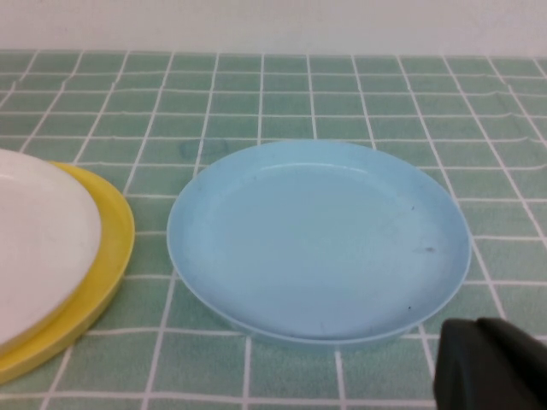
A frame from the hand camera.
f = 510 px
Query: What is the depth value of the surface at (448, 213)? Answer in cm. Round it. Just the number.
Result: 35
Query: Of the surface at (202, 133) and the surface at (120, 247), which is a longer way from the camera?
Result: surface at (202, 133)
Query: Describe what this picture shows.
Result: An empty light blue plate sits on a green surface with a pale grid of lines, with a white dish on a yellow one partly in view at the left and a dark object at the lower right corner.
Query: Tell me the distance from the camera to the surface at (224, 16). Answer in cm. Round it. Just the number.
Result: 51
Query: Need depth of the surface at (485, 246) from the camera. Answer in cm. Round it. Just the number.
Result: 34
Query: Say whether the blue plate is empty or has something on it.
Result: The blue plate is empty.
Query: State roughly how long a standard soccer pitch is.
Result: About 105 metres.
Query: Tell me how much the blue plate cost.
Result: I can't tell what the blue plate cost from a photo.
